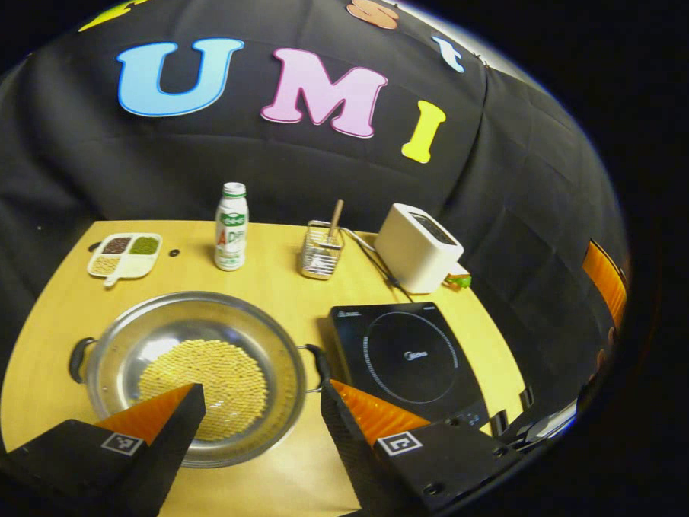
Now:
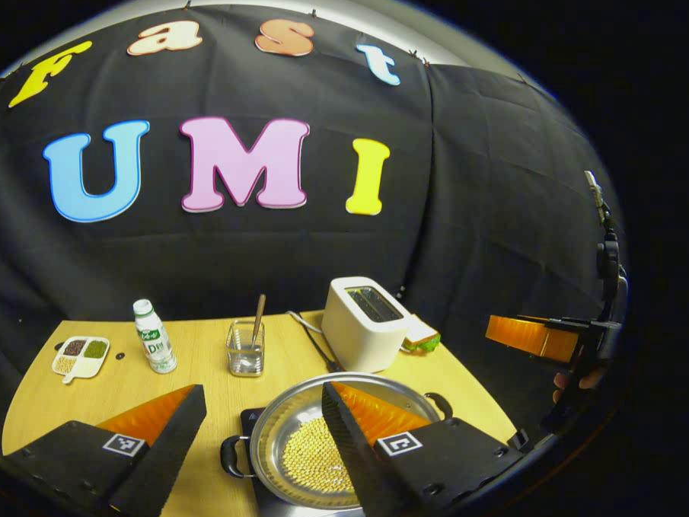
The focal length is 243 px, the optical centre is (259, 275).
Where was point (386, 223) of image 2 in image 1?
[429, 173]
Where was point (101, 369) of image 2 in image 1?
[154, 267]
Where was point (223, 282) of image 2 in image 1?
[283, 193]
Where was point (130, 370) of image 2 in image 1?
[189, 268]
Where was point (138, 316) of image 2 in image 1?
[228, 197]
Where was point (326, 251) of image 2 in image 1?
[379, 183]
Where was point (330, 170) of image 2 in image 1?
[396, 117]
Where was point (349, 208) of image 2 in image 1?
[403, 151]
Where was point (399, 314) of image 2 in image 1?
[452, 242]
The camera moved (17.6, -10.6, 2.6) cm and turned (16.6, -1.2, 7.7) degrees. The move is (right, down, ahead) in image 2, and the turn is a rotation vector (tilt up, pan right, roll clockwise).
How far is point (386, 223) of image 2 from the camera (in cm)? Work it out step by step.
Match in image 1: (429, 173)
Lens distortion: too large to triangulate
Depth by eye: about 79.5 cm
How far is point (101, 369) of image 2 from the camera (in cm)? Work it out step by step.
Match in image 1: (154, 267)
Lens distortion: too large to triangulate
Depth by eye: about 47.9 cm
